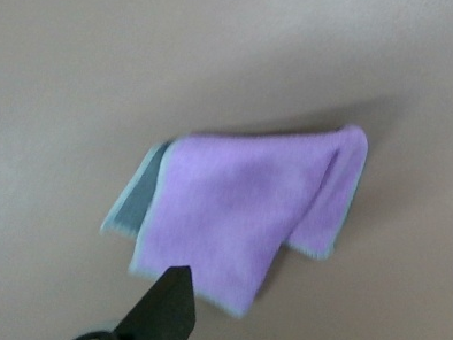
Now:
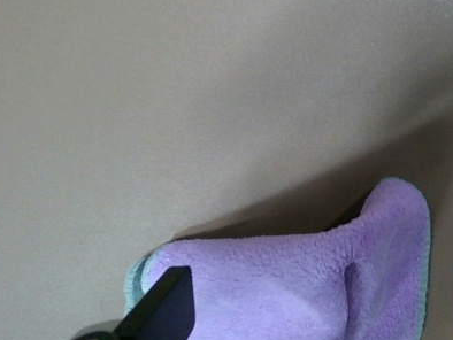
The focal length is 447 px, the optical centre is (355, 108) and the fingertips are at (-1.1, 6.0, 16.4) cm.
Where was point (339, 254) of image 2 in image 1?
[330, 146]
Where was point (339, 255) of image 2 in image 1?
[331, 146]
